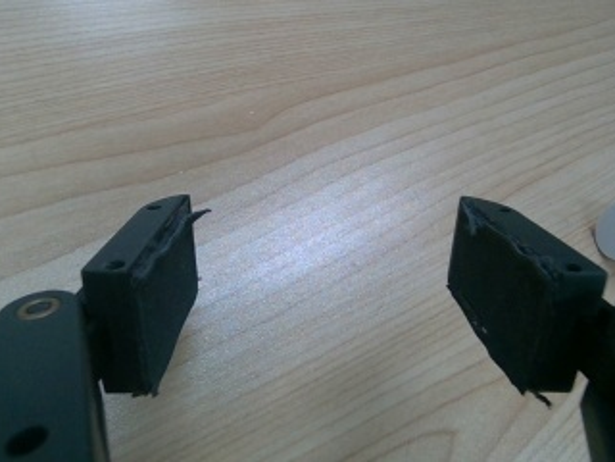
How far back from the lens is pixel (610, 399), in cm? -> I'd estimate 6.5 centimetres.
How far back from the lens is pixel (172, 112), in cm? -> I'd estimate 15.2 centimetres.
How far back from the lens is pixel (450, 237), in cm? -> I'd estimate 15.9 centimetres.
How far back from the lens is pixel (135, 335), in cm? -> I'd estimate 7.2 centimetres.
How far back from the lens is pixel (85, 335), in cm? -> I'd estimate 6.4 centimetres.
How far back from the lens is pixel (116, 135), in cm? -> I'd estimate 14.1 centimetres.
